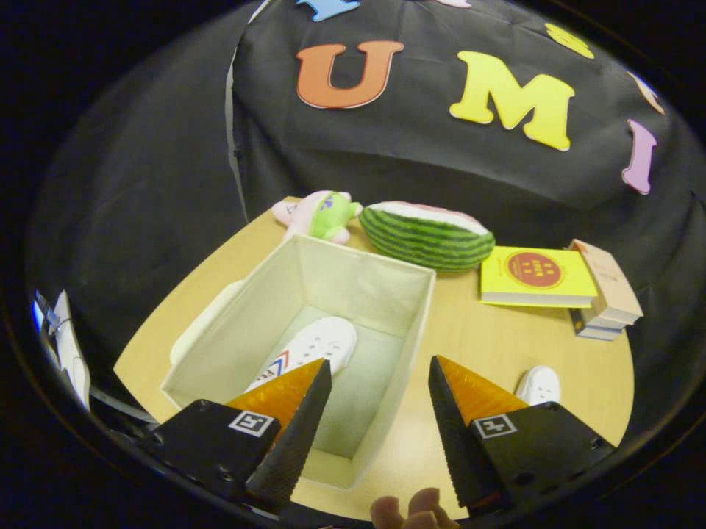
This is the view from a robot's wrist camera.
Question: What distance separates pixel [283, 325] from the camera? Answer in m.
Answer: Approx. 0.330 metres.

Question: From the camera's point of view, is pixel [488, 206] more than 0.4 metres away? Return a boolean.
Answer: True

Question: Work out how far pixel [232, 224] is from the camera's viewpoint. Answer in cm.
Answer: Approx. 85.7 centimetres.

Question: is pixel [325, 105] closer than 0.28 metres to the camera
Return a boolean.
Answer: False

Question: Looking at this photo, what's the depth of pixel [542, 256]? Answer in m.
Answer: Approx. 0.419 metres.

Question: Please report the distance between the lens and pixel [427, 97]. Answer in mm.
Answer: Approx. 450 millimetres.

